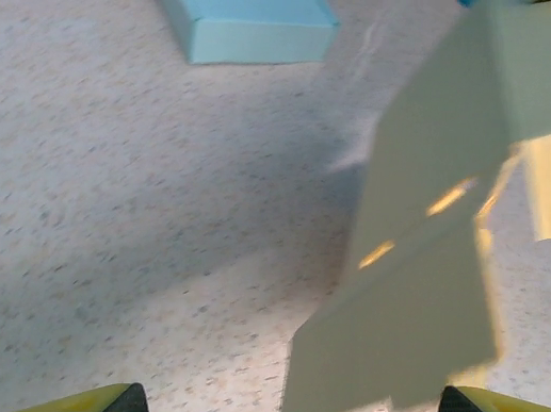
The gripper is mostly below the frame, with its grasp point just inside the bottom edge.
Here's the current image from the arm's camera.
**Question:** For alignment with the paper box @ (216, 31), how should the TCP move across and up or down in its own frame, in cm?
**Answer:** Move the gripper 6.7 centimetres left and 8.3 centimetres up.

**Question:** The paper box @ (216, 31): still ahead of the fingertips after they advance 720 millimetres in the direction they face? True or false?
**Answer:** false

